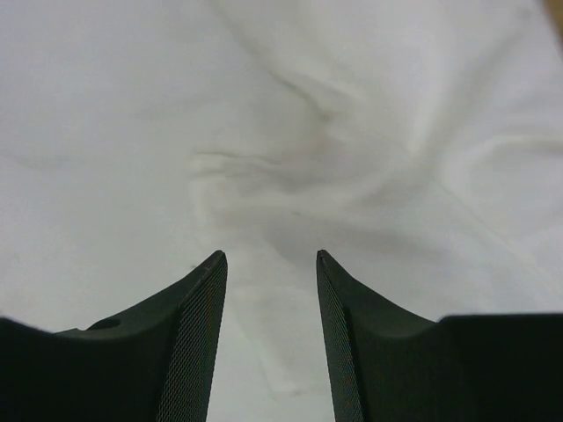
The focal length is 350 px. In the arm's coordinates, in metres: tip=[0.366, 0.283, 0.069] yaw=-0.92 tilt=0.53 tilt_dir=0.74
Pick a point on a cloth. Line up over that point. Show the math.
Cloth: pixel (383, 134)
Going straight down, the gripper lands at: (277, 219)
Offset right in the picture ~ 0.054 m
Offset up in the picture ~ 0.047 m
Picture right, in the arm's axes = (cos(yaw), sin(yaw)) = (cos(-0.92), sin(-0.92)) = (0.606, -0.796)
Picture up, in the arm's axes = (-sin(yaw), cos(yaw)) = (0.796, 0.606)
Move = offset right * picture right + offset up * picture up = 0.054 * (0.606, -0.796) + 0.047 * (0.796, 0.606) = (0.070, -0.015) m
New position = tip + move = (0.366, 0.283) + (0.070, -0.015) = (0.436, 0.268) m
Distance to move = sqrt(0.070**2 + (-0.015)**2) = 0.072 m
Lined up already (within 0.02 m)? 0.072 >= 0.02, so no
